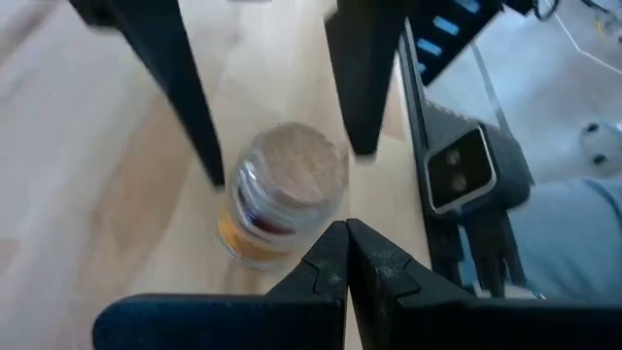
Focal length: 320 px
<question>When you look at this photo, can you tell me which of the two, the surface at (439, 231) or the surface at (514, 109), is positioned farther away from the camera that took it?</question>
<answer>The surface at (514, 109)</answer>
<question>How far apart, point to point, are the surface at (439, 231) and the surface at (460, 244) in cm?</question>
<answer>1.4 cm</answer>
<question>How much farther from the viewer is the surface at (61, 249) than the surface at (368, 335) in cm?</question>
<answer>4.0 cm</answer>
<question>Work out how much farther the surface at (538, 24) lies from the camera than the surface at (460, 244) does. Use cm.</question>
<answer>301.2 cm</answer>
<question>The surface at (538, 24) to the surface at (61, 249), how far in cm?</question>
<answer>423.7 cm</answer>
